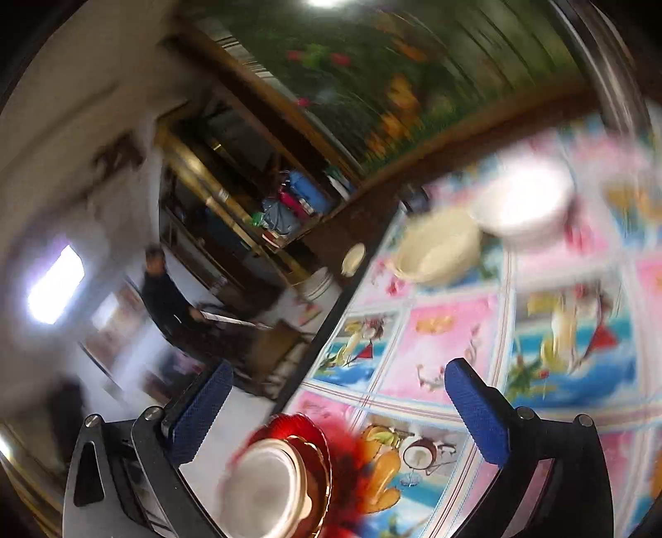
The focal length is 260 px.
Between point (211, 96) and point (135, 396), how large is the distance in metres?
5.166

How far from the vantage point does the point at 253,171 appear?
85.07 inches

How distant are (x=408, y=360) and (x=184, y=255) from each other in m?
5.307

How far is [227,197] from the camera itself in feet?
6.677

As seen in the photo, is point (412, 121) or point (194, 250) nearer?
point (412, 121)

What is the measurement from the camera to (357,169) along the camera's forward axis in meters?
1.455

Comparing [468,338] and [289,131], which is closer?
[468,338]

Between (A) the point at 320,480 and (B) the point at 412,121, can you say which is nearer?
(A) the point at 320,480

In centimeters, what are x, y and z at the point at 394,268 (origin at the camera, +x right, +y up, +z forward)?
(8.1, 2.3, 35.9)

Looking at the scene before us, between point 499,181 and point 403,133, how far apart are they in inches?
42.07

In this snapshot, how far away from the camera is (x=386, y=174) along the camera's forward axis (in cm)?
132.5

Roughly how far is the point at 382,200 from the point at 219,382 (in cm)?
153.8

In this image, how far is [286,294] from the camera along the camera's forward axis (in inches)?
154.20

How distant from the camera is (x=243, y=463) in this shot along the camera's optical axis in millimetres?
248

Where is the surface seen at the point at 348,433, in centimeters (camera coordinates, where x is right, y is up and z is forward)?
(1.2, -17.0, 25.6)

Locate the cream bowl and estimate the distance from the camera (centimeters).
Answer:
(439,248), 39.0 centimeters

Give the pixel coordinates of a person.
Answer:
(166, 298)

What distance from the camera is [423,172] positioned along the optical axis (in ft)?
3.979

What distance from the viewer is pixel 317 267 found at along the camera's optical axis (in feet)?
7.803
